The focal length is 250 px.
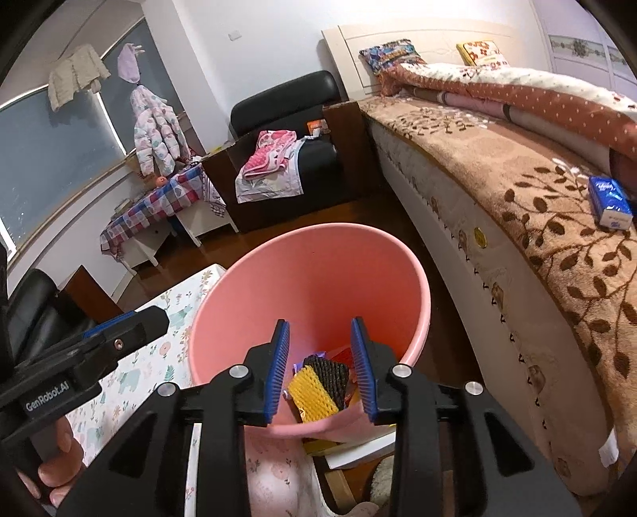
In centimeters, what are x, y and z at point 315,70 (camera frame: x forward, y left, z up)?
(143.3, 2.2, 140.3)

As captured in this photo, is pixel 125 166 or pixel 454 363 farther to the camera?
pixel 125 166

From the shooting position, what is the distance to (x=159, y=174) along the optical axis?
1.464 meters

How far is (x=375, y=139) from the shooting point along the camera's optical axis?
110.2 centimetres

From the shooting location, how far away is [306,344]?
349mm

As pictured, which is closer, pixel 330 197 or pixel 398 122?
pixel 398 122

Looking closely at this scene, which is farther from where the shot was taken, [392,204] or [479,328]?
[392,204]

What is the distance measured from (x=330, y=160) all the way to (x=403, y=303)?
109.7 cm

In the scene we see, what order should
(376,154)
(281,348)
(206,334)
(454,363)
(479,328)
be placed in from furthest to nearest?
(376,154)
(454,363)
(479,328)
(206,334)
(281,348)

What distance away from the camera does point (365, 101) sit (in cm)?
126.1

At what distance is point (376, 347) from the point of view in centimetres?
9.4

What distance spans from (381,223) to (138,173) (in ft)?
5.923

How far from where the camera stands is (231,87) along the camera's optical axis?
1.490 metres

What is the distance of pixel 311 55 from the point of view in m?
1.356

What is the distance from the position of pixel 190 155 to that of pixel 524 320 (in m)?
2.014

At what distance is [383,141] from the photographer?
3.077 ft

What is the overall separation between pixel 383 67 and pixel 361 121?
24.40 inches

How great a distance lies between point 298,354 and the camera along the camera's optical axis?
341 millimetres

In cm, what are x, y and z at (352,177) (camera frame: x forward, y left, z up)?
(124.3, -18.1, 43.0)

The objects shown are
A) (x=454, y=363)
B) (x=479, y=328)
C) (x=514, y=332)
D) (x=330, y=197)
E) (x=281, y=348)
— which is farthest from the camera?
(x=330, y=197)

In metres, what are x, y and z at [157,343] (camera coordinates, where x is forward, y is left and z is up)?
(0.277, 0.227, -0.119)

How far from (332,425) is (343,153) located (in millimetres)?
1228

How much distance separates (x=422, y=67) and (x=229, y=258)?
1.489 m
